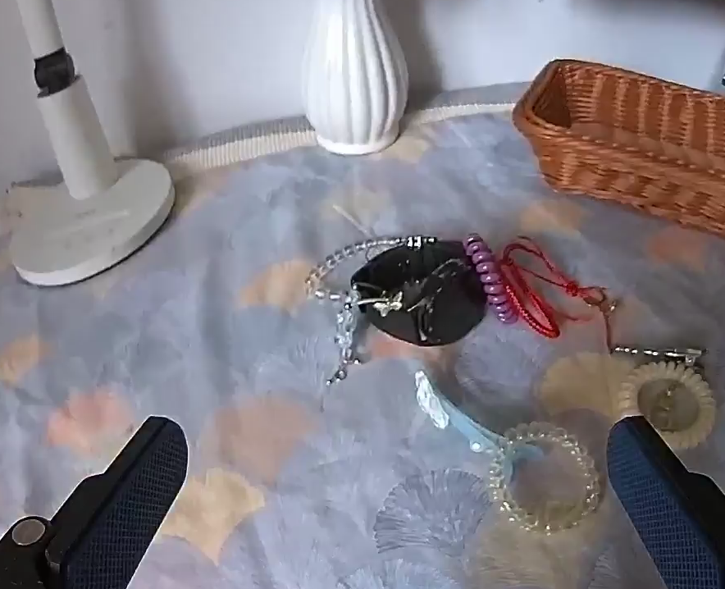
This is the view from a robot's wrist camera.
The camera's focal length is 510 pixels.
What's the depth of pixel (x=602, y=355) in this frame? 248 millimetres.
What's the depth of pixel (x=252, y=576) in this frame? 182 millimetres.
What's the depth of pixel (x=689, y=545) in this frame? 63 millimetres.
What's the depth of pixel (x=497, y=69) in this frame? 495 millimetres.
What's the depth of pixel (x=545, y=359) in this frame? 252 millimetres.
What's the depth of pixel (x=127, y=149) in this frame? 469 millimetres.
